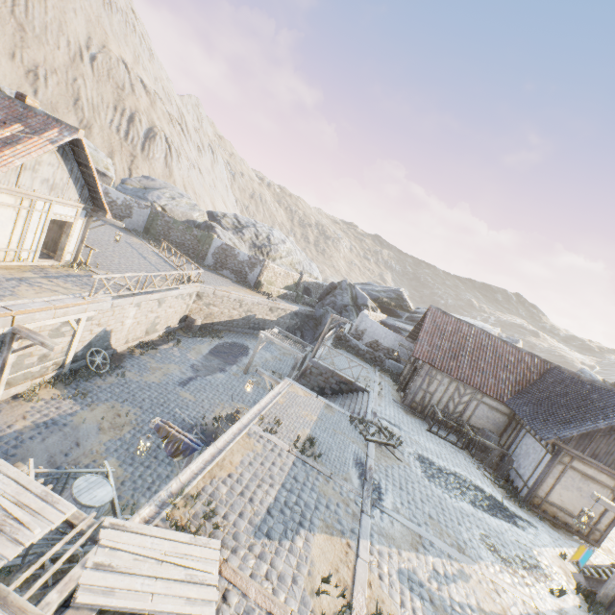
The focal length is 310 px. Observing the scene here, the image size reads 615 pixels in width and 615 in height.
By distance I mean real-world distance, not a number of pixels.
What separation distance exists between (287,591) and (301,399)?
7578mm

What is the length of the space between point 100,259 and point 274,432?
15445 millimetres

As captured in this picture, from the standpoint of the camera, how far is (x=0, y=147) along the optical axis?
33.8 feet

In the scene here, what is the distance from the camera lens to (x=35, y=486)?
199 inches

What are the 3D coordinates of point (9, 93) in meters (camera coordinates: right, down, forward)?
(-26.11, -18.71, 26.91)

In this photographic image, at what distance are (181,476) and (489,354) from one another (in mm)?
18013

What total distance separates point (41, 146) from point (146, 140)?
5216 centimetres

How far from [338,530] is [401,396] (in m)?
13.0

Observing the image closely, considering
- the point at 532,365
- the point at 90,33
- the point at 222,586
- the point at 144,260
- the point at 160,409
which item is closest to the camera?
the point at 222,586

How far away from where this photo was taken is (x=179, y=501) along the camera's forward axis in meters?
6.25

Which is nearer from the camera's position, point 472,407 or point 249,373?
point 472,407

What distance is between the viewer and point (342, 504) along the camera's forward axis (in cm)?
825

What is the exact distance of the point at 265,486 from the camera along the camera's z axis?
7.64 meters

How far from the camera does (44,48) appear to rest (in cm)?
4594

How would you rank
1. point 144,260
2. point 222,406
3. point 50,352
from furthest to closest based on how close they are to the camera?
point 144,260, point 222,406, point 50,352

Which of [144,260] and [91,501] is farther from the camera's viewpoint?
[144,260]

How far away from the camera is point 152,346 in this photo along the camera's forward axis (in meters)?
18.1

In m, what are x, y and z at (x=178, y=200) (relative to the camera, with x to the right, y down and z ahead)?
(-14.51, -12.03, 34.53)

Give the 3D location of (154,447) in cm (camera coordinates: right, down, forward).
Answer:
(-571, 521, 1146)

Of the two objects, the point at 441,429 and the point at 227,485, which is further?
the point at 441,429

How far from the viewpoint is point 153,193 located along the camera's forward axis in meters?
33.1

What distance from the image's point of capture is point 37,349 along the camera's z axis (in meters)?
11.0

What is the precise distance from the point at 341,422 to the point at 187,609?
28.8ft
